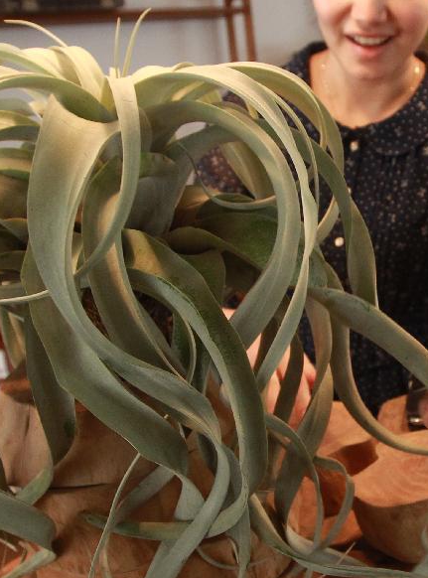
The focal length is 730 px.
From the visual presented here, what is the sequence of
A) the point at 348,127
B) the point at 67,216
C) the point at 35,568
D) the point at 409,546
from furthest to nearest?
the point at 348,127, the point at 409,546, the point at 35,568, the point at 67,216

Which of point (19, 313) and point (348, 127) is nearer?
point (19, 313)

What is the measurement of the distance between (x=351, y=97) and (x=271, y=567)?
2.48 feet

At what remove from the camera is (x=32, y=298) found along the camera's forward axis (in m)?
0.30

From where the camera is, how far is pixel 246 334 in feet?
1.13

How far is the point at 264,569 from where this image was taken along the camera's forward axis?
453 mm

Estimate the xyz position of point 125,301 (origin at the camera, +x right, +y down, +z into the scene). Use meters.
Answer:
(-0.04, 0.01, 0.33)

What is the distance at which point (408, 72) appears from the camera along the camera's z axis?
105cm

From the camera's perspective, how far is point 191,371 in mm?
354

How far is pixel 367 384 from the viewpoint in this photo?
1.09 meters

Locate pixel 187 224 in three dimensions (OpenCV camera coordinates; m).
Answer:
(-0.02, -0.04, 0.43)

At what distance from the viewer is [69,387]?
33 centimetres

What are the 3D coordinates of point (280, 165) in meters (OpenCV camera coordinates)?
(0.03, -0.05, 0.33)

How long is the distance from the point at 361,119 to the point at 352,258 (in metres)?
0.69

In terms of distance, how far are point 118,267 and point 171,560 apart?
0.14m

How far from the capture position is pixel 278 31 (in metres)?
2.52

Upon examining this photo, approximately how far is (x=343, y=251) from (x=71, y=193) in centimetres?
75

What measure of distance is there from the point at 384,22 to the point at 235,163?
0.55 meters

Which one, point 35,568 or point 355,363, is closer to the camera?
point 35,568

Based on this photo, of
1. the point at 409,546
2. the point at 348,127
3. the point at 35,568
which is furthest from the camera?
the point at 348,127

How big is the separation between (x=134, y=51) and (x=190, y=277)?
6.50ft

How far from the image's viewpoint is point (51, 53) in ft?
1.29

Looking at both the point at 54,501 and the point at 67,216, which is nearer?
the point at 67,216
